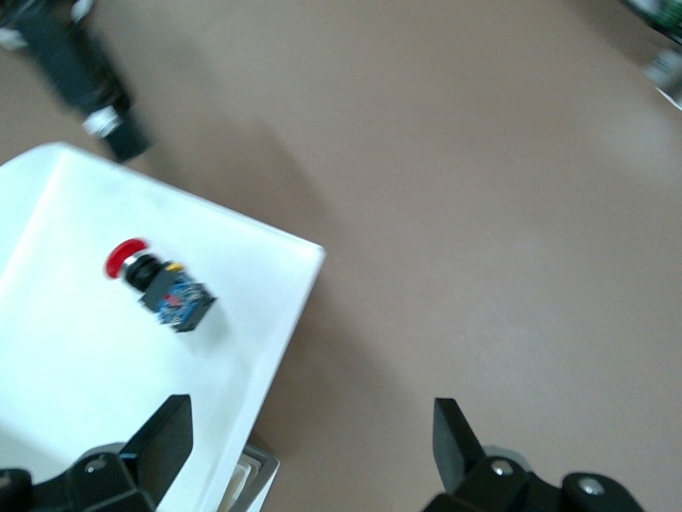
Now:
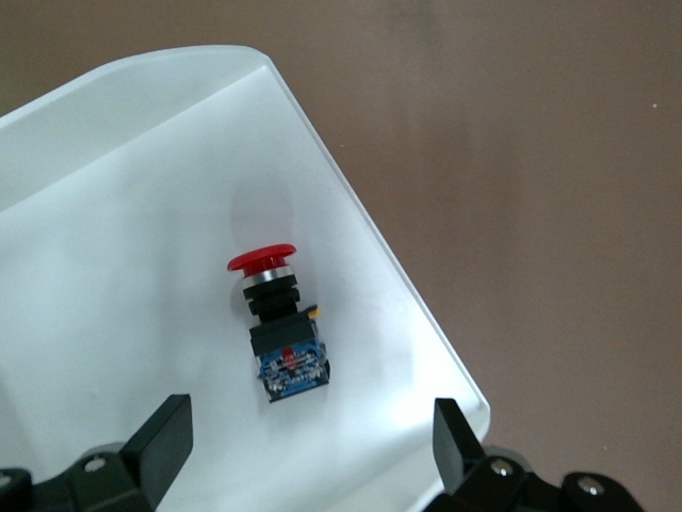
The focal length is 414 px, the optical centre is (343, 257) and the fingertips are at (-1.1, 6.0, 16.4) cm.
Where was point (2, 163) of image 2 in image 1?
out of view
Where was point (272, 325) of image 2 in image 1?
[150, 288]
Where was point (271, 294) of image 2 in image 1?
[136, 271]
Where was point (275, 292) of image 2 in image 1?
[138, 269]
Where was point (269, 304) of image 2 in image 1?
[139, 278]
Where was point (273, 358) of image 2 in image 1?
[163, 306]
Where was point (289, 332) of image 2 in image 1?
[160, 285]
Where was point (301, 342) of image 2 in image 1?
[172, 286]
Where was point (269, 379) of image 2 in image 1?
[169, 320]
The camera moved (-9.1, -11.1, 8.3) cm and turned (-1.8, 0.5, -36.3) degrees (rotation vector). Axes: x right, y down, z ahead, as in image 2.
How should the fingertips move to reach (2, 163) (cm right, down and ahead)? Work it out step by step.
Match in image 1: out of view, so can't triangulate
Depth by eye: about 22.1 cm
Right of the camera: about -18.4 cm
Down from the camera: about -5.1 cm
Offset = (right, down, depth) - fingertips = (-18.4, -5.1, 22.1) - (-1.1, 6.0, 16.4) = (-17.3, -11.1, 5.7) cm
Would closing now pinch that exact spot? no
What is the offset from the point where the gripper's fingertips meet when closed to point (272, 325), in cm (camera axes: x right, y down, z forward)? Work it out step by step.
Match in image 1: (150, 288)
Lens distortion: small
Corrected for the turn = (150, 288) rotated by (1.8, -0.5, 36.3) degrees = (169, 154)
Disparity in y = 154 - 325 = -171 px
Pixels from centre = 154 - 257 = -103 px
Depth = (focal length * move down - pixels from centre * move ahead) / disparity = (414 * (-11.1) - (-103) * 8.3) / (-171) = (-4595.4 - (-854.9)) / (-171) = -3740.5 / (-171) = 21.9 cm
Right of the camera = (x - centre x) * depth / focal length = (272 - 343) * 21.9 / 414 = -3.8 cm
Down from the camera = (y - centre y) * depth / focal length = (325 - 257) * 21.9 / 414 = 3.6 cm
Offset = (right, down, depth) - fingertips = (-3.8, 3.6, 21.9) - (-1.1, 6.0, 16.4) = (-2.7, -2.4, 5.5) cm
Would closing now pinch that exact spot? no
